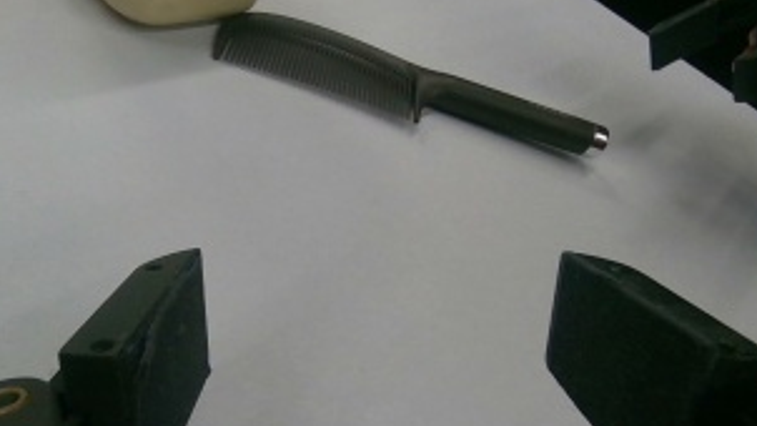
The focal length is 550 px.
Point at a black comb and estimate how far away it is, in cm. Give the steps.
Position in the image: (276, 46)
Edge pixels: (221, 27), (601, 148)
Size in pixels = √((601 − 221)² + (148 − 27)²) = 399 px
Physical size ≈ 21.5 cm
Distance = focal length × physical size / size in pixels = 550 × 21.5 / 399 = 29.6 cm
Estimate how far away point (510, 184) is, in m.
0.280
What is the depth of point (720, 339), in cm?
7.0
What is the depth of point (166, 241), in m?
0.186
